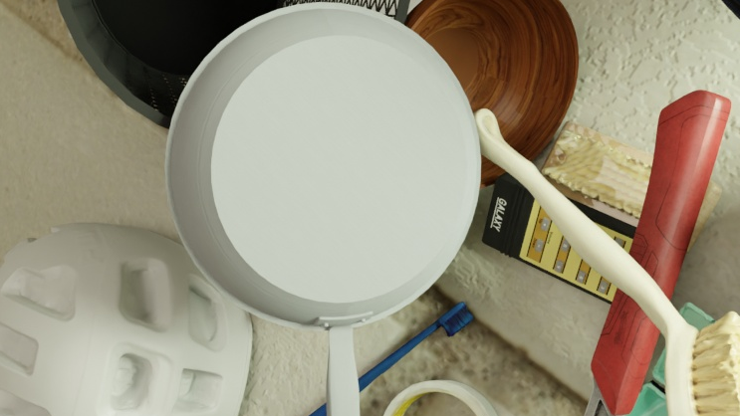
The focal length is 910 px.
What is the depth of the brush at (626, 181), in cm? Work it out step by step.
Edges: (551, 149), (709, 218)
Actual span across the view: about 11.6 cm
Apparent span = sqrt((709 - 551)^2 + (218 - 149)^2) = 172 px
Depth = focal length * actual span / apparent span = 910 * 11.6 / 172 = 61.4 cm
